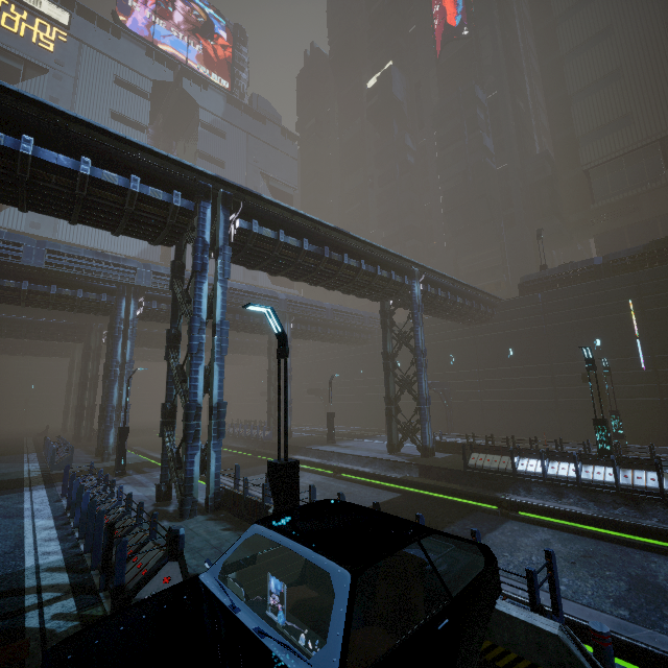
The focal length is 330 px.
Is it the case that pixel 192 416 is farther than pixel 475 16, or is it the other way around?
pixel 475 16

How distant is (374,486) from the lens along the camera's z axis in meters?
18.0

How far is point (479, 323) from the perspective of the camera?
30812 mm

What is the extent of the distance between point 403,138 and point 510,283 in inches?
1230

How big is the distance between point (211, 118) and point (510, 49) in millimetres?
50101

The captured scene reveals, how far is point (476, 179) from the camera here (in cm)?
4603

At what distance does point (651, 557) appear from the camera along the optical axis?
9719 mm

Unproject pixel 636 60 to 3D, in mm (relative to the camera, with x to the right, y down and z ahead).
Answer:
(33587, -30454, 37125)

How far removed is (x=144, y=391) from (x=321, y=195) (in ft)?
197

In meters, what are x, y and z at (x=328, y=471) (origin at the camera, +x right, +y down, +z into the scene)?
(-0.36, 8.71, 21.19)

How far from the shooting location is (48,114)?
9.76m

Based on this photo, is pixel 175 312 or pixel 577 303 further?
pixel 577 303

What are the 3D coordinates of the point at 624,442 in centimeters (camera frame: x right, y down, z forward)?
(1705, 634, 1959)

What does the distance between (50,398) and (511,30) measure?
105 m

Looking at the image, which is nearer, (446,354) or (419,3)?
(446,354)

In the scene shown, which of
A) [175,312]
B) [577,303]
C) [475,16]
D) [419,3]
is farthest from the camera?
[419,3]

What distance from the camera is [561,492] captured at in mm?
13477

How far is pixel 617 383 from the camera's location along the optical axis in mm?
23828

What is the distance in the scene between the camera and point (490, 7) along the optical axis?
51.1 meters

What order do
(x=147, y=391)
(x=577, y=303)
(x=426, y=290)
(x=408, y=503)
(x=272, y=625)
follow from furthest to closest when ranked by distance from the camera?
(x=147, y=391), (x=577, y=303), (x=426, y=290), (x=408, y=503), (x=272, y=625)

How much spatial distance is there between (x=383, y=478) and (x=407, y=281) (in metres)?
11.8

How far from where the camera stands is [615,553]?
395 inches

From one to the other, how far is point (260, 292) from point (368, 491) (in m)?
20.1
